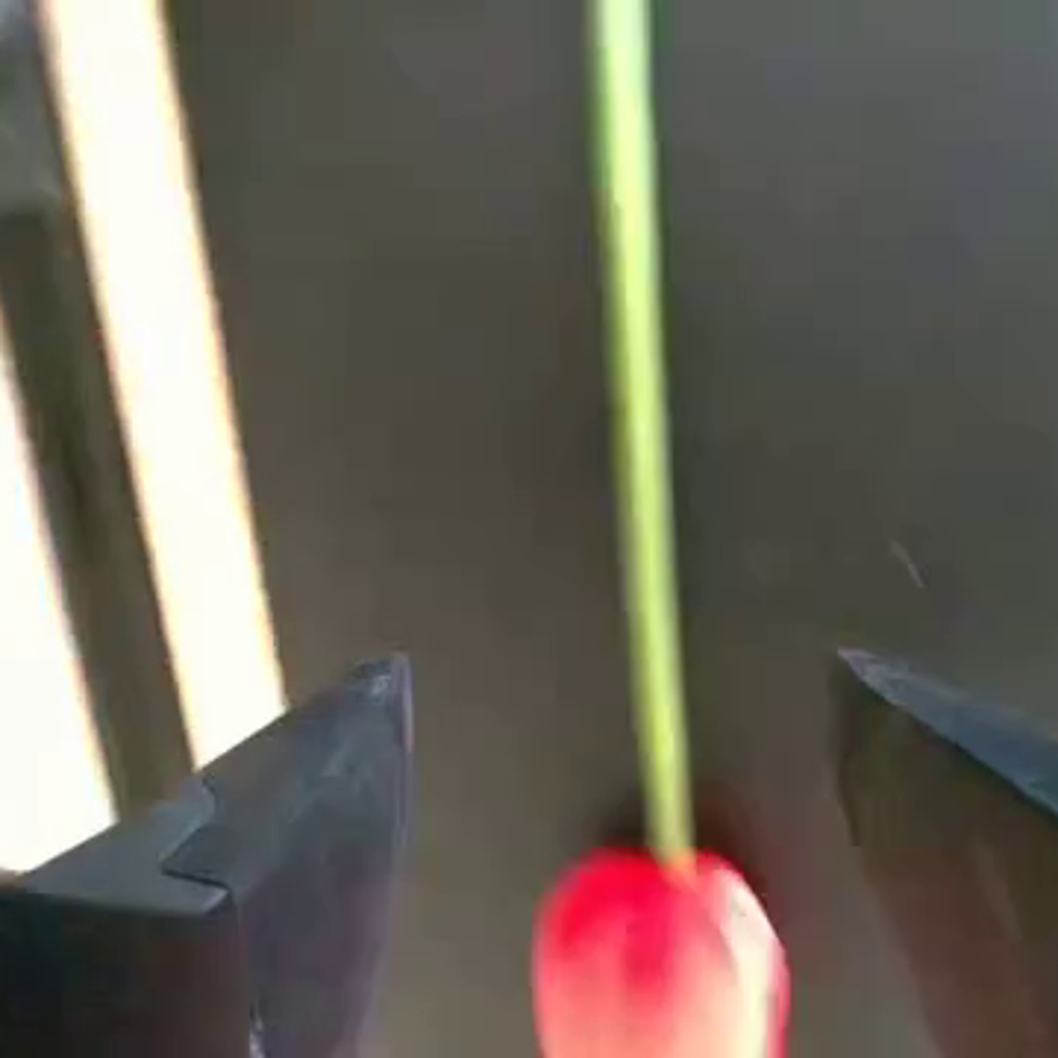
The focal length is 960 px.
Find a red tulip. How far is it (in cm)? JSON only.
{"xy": [659, 959], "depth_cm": 13.4}
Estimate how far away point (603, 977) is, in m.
0.135
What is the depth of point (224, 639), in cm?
16.1
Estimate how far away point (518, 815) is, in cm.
15.3
